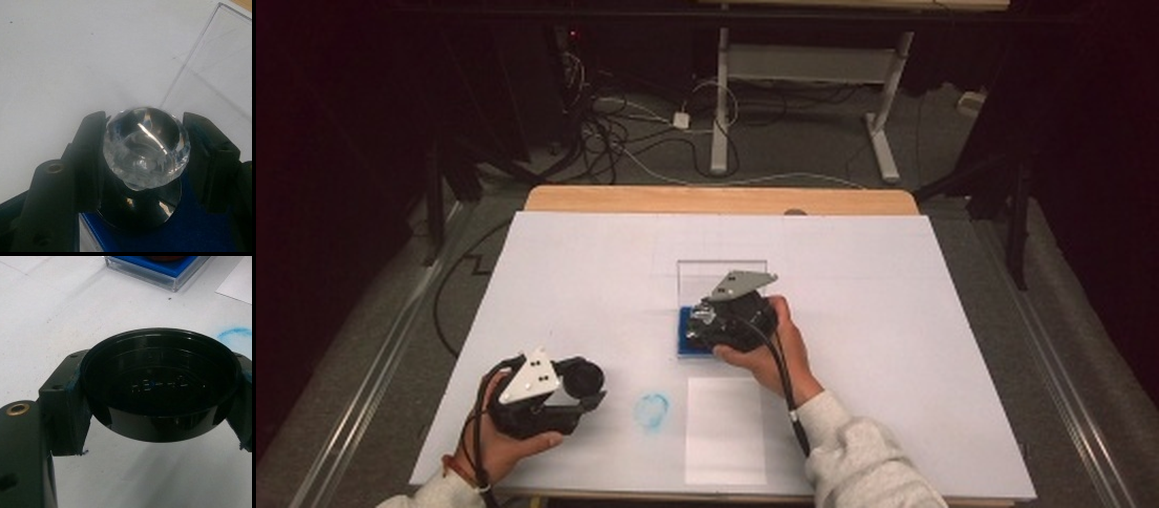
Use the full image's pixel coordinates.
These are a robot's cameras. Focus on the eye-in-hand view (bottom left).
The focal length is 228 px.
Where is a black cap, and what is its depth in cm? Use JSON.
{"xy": [159, 388], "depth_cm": 10.2}
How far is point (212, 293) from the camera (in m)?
0.20
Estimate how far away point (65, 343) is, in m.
0.19
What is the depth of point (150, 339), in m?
0.11
